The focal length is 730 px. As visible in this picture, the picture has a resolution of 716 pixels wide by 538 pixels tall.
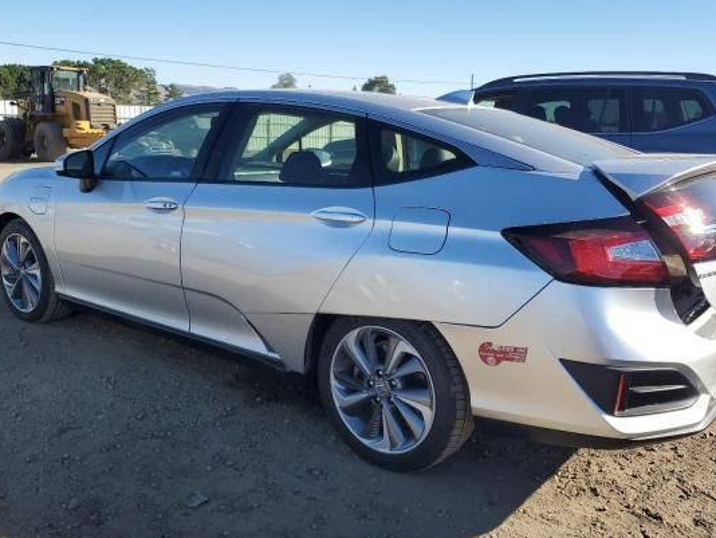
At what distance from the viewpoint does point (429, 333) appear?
9.40ft

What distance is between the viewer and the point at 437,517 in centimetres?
282

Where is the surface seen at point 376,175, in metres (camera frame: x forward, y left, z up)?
(3.10, -0.08, 0.40)

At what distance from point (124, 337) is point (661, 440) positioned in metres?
3.39

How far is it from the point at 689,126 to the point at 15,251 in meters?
5.47

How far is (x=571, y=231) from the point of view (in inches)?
100

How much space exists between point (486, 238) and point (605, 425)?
0.79 m

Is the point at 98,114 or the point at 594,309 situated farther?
the point at 98,114

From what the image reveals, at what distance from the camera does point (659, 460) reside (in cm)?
326

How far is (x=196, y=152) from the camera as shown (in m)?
3.89

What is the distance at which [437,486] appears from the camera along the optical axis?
3037 mm

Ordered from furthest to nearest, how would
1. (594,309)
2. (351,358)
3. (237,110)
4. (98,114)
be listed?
(98,114), (237,110), (351,358), (594,309)

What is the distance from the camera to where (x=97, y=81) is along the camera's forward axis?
2206 inches

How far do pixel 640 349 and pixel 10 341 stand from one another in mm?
3833

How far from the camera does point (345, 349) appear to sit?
126 inches

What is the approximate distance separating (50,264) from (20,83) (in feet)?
190

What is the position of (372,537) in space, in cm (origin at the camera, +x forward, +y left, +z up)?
(270, -5, -100)

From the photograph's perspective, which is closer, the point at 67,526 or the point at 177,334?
the point at 67,526

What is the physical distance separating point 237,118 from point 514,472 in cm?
221

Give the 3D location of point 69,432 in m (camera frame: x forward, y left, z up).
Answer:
(3.45, 1.36, -0.77)

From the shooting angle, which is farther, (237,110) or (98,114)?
(98,114)

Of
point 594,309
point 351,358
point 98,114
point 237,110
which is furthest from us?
point 98,114

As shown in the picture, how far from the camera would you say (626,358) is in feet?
8.13
